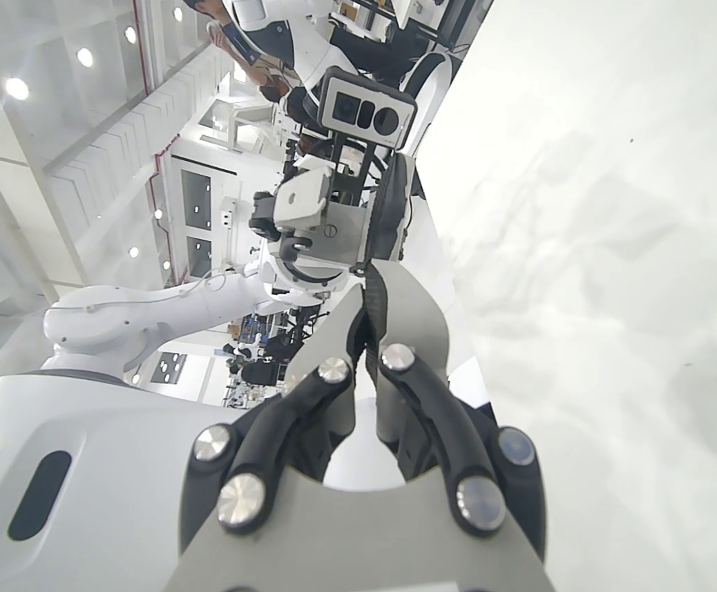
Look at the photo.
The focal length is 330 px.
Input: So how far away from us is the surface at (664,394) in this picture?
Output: 154 mm.
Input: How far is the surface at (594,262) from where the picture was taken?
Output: 200 mm.
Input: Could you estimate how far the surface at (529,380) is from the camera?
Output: 233 mm.
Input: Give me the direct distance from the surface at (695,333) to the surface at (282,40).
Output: 1743 mm.
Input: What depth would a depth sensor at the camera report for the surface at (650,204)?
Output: 174 mm.
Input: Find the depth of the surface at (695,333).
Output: 146 mm.
